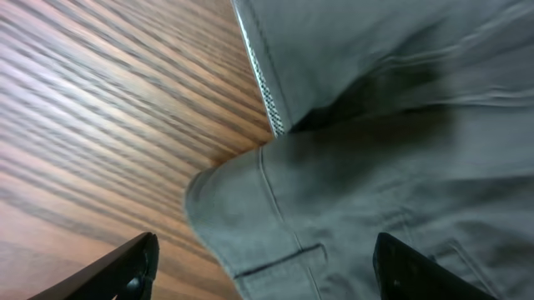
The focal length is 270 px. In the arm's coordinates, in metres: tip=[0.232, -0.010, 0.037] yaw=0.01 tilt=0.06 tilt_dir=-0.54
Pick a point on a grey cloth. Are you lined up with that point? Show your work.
Grey cloth: pixel (399, 75)
Where the gripper would land: (261, 172)
Error right in the image ≈ 0.060 m
Error up in the image ≈ 0.048 m
Image right, in the arm's axes = (cos(yaw), sin(yaw)) = (cos(0.01), sin(0.01)) = (1.000, 0.010)
Image up, in the arm's axes = (-sin(yaw), cos(yaw)) = (-0.010, 1.000)
Move = error right × image right + error up × image up = 0.060 × (1.000, 0.010) + 0.048 × (-0.010, 1.000) = (0.060, 0.049) m
Target = tip + move = (0.232, -0.010) + (0.060, 0.049) = (0.292, 0.039) m
Length of the move = √(0.060² + 0.049²) = 0.077 m
Lined up (within 0.02 m)? 0.077 ≥ 0.02, so no
